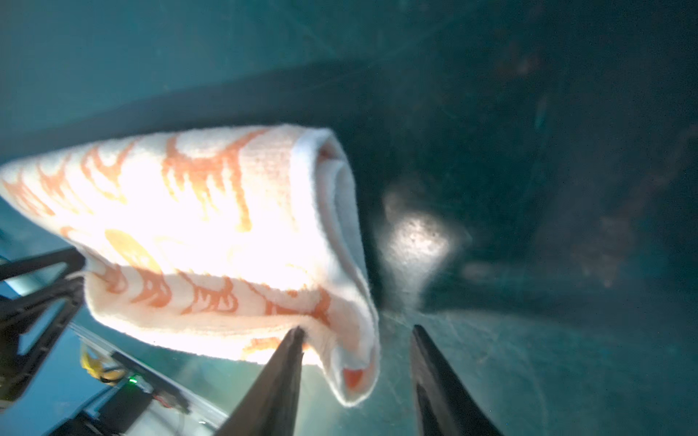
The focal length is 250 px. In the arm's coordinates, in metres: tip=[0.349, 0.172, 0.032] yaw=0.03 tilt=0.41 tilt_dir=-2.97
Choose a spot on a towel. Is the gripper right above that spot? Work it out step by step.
Towel: pixel (209, 221)
Where the gripper would land: (348, 342)
Gap right in the picture ≈ -0.053 m
Gap up in the picture ≈ 0.041 m
Picture right, in the arm's axes = (cos(yaw), sin(yaw)) = (cos(0.03), sin(0.03)) = (1.000, 0.030)
Picture up, in the arm's axes = (-sin(yaw), cos(yaw)) = (-0.030, 1.000)
Move = gap right × picture right + gap up × picture up = -0.053 × (1.000, 0.030) + 0.041 × (-0.030, 1.000) = (-0.054, 0.039) m
New position = tip + move = (0.349, 0.172) + (-0.054, 0.039) = (0.295, 0.211) m
Length of the move = √((-0.054)² + 0.039²) = 0.067 m
Lined up (within 0.02 m)? 0.067 ≥ 0.02, so no
